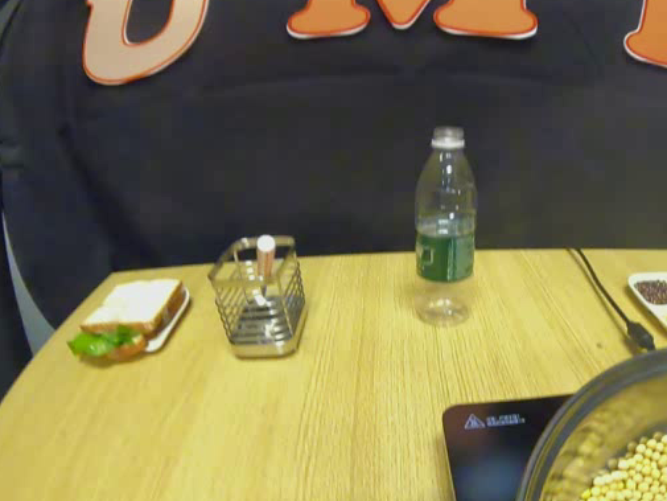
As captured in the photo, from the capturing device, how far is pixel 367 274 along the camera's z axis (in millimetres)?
595

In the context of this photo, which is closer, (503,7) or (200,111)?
(503,7)

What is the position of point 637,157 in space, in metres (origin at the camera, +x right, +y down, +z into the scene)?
(0.486, -0.203, 0.564)

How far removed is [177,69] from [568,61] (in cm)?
63.7

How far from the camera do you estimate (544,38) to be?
520 millimetres

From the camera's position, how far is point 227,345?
47.1 cm

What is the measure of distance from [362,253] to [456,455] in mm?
540

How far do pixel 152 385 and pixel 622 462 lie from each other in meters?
0.441

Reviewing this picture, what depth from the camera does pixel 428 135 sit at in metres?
0.633

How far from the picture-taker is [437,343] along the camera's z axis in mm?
421

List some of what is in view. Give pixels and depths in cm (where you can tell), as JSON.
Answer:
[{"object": "wooden table", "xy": [201, 454], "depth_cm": 31.8}, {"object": "black induction cooktop", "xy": [491, 434], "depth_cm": 23.1}, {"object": "water bottle", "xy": [444, 230]}, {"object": "wire caddy", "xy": [258, 299]}, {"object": "sandwich plate", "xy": [130, 316], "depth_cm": 46.4}]

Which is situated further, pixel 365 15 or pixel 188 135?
pixel 188 135

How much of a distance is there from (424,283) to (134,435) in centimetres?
35.6

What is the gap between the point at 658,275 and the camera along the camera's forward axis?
44.7cm

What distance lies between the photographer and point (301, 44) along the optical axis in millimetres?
601

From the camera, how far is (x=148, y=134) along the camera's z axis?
0.715 meters

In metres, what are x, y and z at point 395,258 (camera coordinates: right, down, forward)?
(0.094, 0.014, 0.641)

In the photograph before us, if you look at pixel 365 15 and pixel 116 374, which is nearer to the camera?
pixel 116 374
